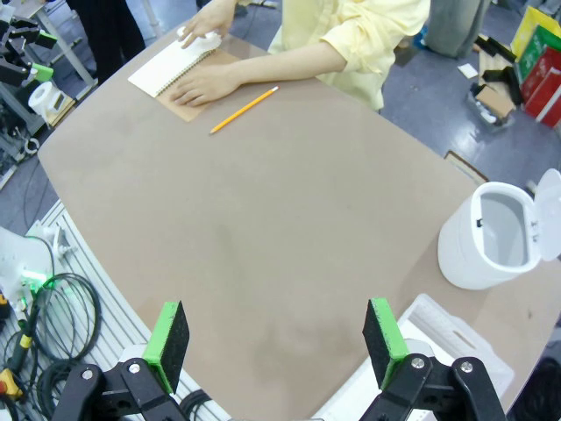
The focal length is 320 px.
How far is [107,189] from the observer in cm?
60.2

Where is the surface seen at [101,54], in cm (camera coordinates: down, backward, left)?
(-98.3, -151.6, 107.5)

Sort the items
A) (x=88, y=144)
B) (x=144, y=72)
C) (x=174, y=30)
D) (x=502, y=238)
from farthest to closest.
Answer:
(x=174, y=30) → (x=144, y=72) → (x=88, y=144) → (x=502, y=238)

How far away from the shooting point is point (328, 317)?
18.78 inches

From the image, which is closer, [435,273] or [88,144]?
[435,273]

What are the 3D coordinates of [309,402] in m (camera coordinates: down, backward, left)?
(0.281, -0.432, -0.045)

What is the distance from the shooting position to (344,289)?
49.1cm

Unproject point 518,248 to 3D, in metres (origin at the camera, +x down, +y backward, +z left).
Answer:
(0.048, -0.411, -0.384)

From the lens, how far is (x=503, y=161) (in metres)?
1.50

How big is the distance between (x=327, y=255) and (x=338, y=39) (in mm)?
434

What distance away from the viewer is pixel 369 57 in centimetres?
60.5

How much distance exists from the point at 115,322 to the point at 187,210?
13.43 inches

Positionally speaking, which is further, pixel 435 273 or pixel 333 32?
pixel 333 32

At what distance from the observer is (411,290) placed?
1.570ft

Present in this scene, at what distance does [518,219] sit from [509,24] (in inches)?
118.91

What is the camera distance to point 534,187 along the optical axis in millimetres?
1378

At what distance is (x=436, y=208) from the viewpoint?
525 mm

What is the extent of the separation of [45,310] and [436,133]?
1913 millimetres

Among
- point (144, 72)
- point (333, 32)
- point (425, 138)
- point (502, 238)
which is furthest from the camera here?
point (425, 138)

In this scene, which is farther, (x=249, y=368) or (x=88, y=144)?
(x=88, y=144)

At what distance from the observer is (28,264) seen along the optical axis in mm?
621

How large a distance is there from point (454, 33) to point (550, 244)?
188.5 centimetres

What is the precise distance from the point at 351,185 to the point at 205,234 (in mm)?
272
